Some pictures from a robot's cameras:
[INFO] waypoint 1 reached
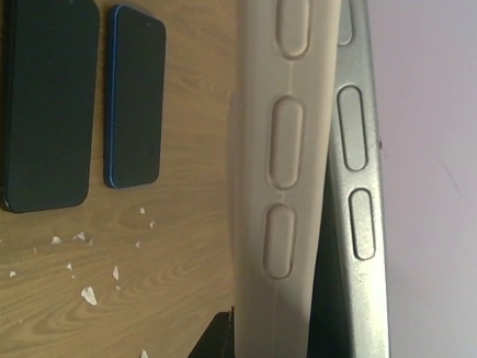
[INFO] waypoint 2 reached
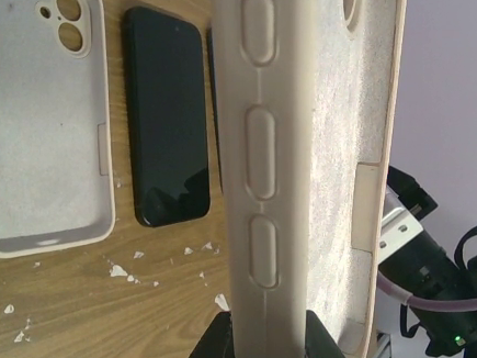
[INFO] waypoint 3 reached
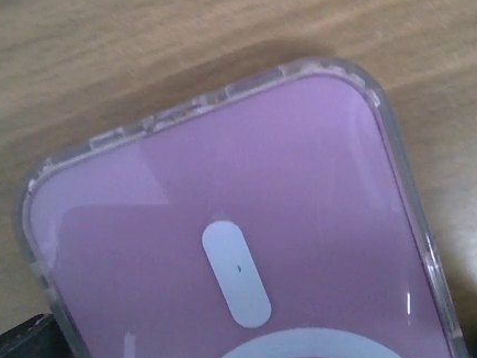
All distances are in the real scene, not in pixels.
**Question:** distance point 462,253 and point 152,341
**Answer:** 6.5 cm

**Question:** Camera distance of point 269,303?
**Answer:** 7.9 cm

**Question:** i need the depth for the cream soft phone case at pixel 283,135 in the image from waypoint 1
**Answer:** 5.3 cm

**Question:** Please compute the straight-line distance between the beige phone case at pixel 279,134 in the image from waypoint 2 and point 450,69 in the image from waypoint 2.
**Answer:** 72.6 cm

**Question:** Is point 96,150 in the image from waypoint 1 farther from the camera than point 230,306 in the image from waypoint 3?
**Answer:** yes

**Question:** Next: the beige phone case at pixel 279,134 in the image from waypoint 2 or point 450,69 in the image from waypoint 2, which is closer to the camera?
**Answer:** the beige phone case at pixel 279,134 in the image from waypoint 2

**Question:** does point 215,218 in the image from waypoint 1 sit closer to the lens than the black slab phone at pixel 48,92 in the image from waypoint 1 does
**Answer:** no

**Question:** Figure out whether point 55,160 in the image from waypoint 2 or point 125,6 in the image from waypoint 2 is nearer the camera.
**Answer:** point 55,160 in the image from waypoint 2

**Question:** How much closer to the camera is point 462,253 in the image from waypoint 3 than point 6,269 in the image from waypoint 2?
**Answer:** 13.1 cm

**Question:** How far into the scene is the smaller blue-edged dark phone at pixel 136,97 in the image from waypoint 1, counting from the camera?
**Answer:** 36.7 cm

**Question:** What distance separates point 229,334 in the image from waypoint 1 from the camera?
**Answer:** 7.8 cm

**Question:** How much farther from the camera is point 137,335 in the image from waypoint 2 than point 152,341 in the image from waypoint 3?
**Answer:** 20.1 cm

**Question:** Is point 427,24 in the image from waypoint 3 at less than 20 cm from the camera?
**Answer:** yes

